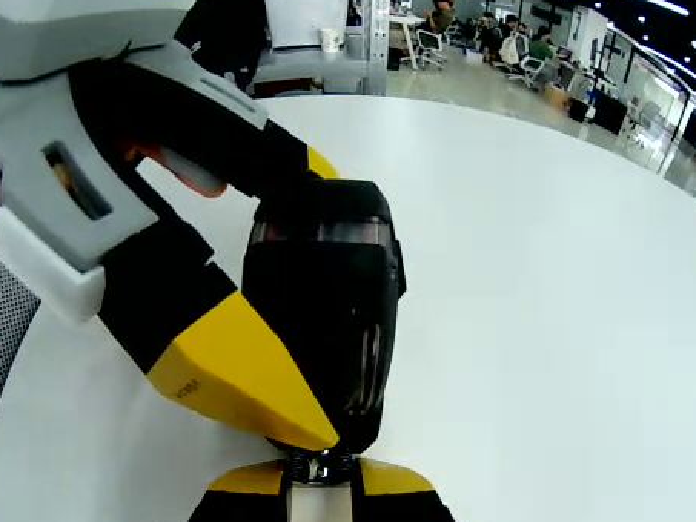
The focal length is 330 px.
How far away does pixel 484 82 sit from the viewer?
3.684 m

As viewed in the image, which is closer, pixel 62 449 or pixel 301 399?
pixel 301 399

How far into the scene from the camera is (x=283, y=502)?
0.068m

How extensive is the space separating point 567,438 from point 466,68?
17.542 ft

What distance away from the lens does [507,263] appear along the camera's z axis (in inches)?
7.80

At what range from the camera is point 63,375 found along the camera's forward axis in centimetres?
12.6

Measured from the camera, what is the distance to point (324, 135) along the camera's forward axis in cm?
31.4

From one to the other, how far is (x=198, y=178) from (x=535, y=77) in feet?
17.944

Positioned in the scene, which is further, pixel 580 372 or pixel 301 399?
pixel 580 372

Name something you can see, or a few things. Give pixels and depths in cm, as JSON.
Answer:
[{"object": "blade hook", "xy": [326, 462], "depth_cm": 9.8}]

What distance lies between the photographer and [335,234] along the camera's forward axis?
0.281 feet

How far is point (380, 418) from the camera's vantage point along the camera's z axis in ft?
0.305

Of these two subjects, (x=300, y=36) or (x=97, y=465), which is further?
(x=300, y=36)

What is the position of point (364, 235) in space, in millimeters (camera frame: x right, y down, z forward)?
(5, -7, 86)

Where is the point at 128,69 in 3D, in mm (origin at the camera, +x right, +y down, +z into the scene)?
(-67, -66, 75)

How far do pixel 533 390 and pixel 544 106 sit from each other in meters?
4.545

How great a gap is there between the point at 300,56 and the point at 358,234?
1034 millimetres

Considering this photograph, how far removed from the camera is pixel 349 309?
0.081 m
